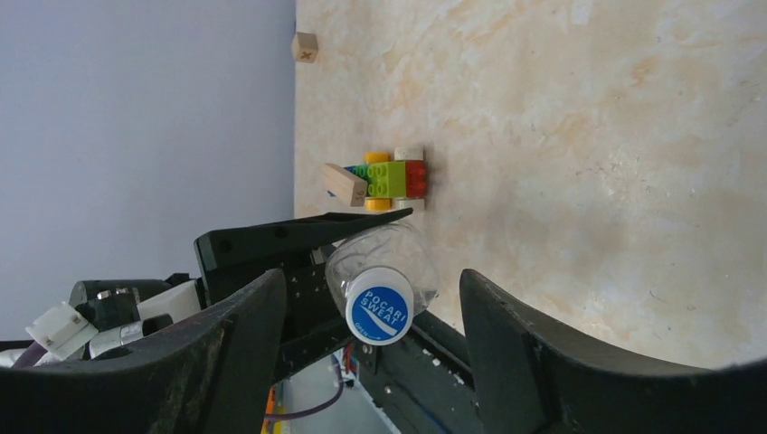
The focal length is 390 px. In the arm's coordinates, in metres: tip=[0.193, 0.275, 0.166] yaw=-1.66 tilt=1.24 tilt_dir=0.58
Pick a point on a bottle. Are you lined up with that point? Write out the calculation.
Bottle: pixel (379, 268)
Spot straight below the gripper: (609, 252)
Offset right in the image ≈ -0.023 m
Offset up in the image ≈ -0.002 m
Image right, in the arm's axes = (cos(yaw), sin(yaw)) = (cos(-1.66), sin(-1.66)) = (-0.089, -0.996)
Image up, in the arm's axes = (-sin(yaw), cos(yaw)) = (0.996, -0.089)
Move = offset right · image right + offset up · image up = -0.023 · (-0.089, -0.996) + (-0.002) · (0.996, -0.089) = (0.000, 0.023) m
New position = tip + move = (0.193, 0.275) + (0.000, 0.023) = (0.193, 0.298) m
Distance to move = √(0.000² + 0.023²) = 0.023 m
Lined up (within 0.02 m)? 0.023 ≥ 0.02, so no
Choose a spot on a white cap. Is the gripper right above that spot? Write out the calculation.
White cap: pixel (379, 305)
Spot straight below the gripper: (609, 252)
Offset right in the image ≈ -0.015 m
Offset up in the image ≈ -0.016 m
Image right, in the arm's axes = (cos(yaw), sin(yaw)) = (cos(-1.66), sin(-1.66)) = (-0.089, -0.996)
Image up, in the arm's axes = (-sin(yaw), cos(yaw)) = (0.996, -0.089)
Move = offset right · image right + offset up · image up = -0.015 · (-0.089, -0.996) + (-0.016) · (0.996, -0.089) = (-0.015, 0.016) m
New position = tip + move = (0.193, 0.275) + (-0.015, 0.016) = (0.178, 0.291) m
Distance to move = √((-0.015)² + 0.016²) = 0.022 m
Lined up (within 0.02 m)? 0.022 ≥ 0.02, so no
